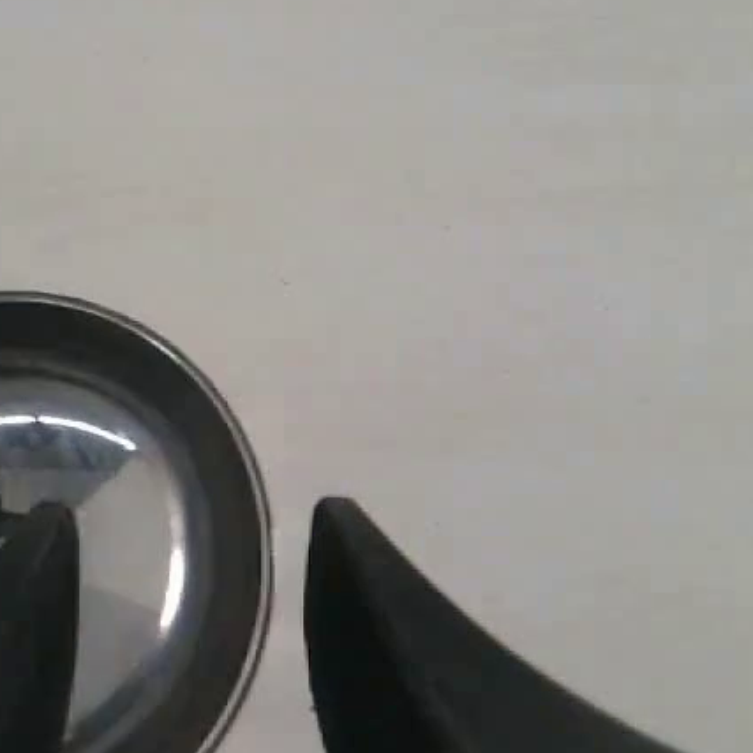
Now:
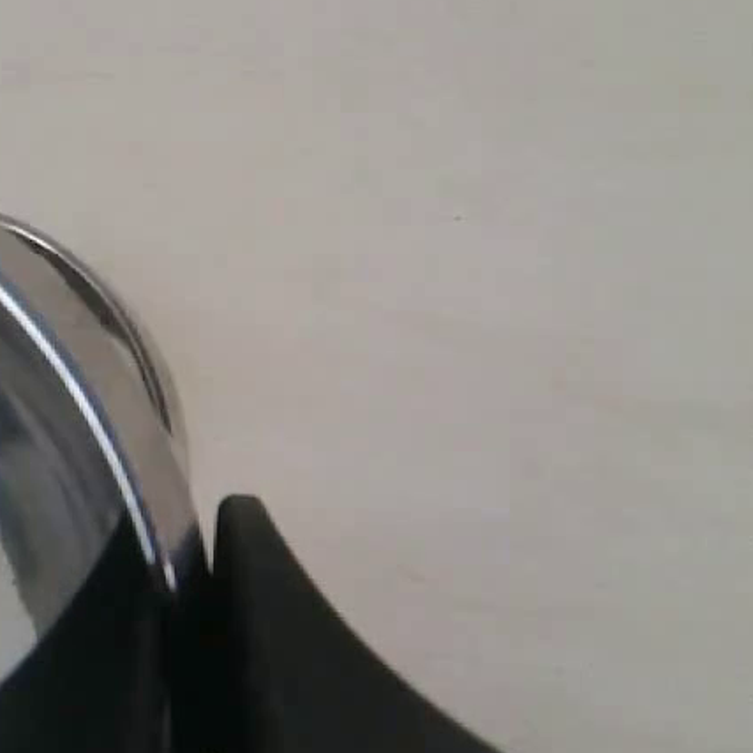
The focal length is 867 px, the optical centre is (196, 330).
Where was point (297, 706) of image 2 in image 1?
on the gripper
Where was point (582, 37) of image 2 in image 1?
out of view
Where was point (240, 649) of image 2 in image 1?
on the gripper
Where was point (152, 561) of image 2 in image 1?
on the gripper
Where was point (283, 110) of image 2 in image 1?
out of view
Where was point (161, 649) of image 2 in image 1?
on the gripper
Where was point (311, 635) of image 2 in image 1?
on the gripper
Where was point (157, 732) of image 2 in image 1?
on the gripper
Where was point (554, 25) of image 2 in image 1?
out of view
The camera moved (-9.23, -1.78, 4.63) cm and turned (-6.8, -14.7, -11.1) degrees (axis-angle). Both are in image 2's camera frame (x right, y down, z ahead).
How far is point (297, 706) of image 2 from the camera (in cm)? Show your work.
Same point in image 1: it moves with the camera, so can't triangulate
Depth by eye: about 7.0 cm
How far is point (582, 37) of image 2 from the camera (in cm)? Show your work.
Same point in image 1: out of view, so can't triangulate
Depth by eye: about 25.5 cm
